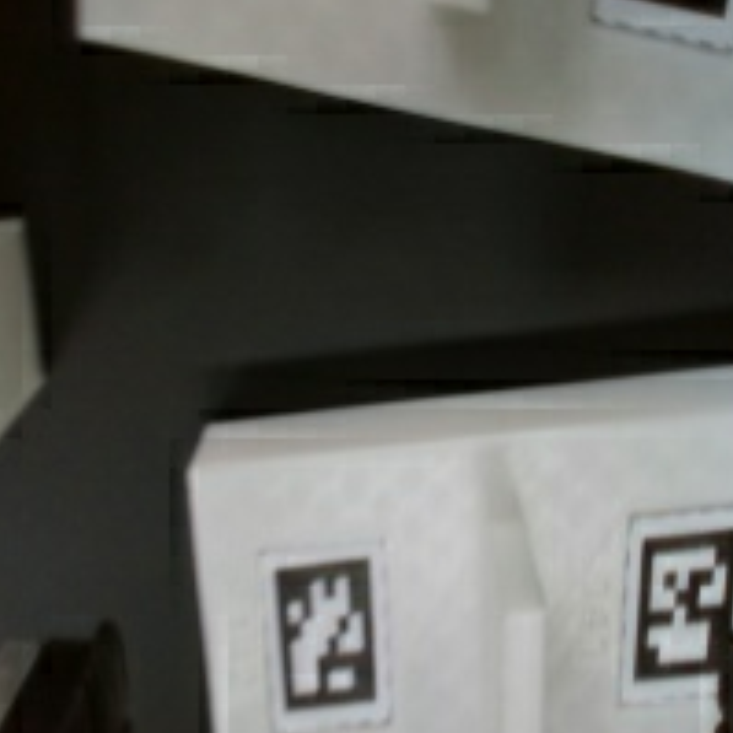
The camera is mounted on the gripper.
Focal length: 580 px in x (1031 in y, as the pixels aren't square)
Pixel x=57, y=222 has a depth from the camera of 5 inches.
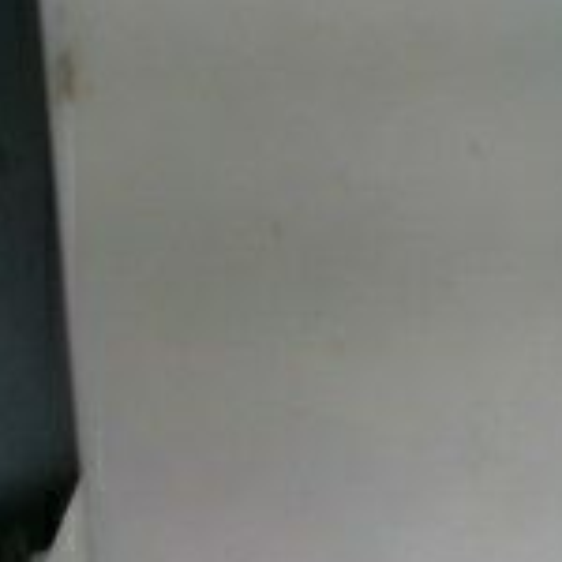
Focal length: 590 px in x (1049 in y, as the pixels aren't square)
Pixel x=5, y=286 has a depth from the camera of 9 inches.
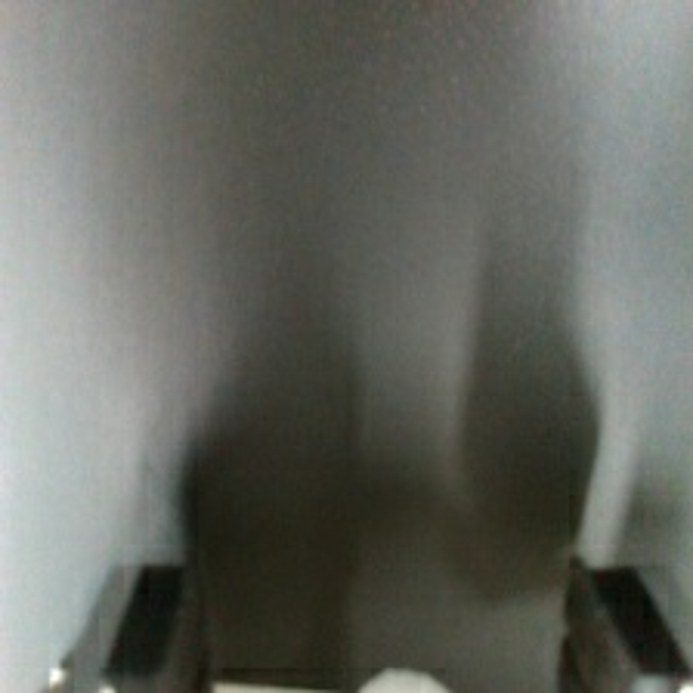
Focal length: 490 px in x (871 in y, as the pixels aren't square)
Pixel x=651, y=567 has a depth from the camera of 4 inches.
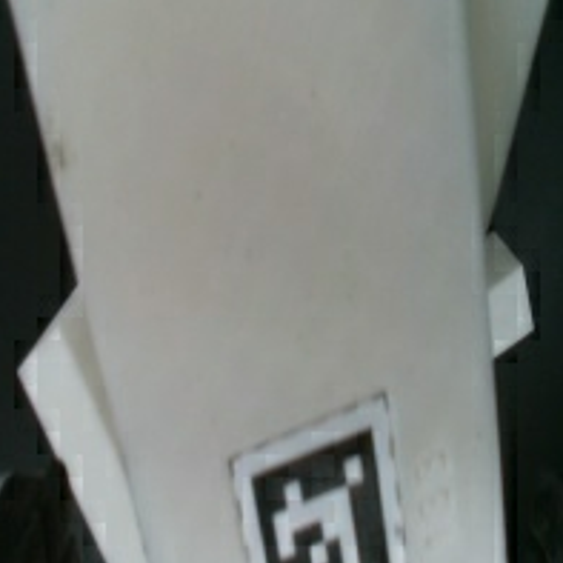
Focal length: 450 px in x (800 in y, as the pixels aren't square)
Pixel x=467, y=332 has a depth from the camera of 3 inches.
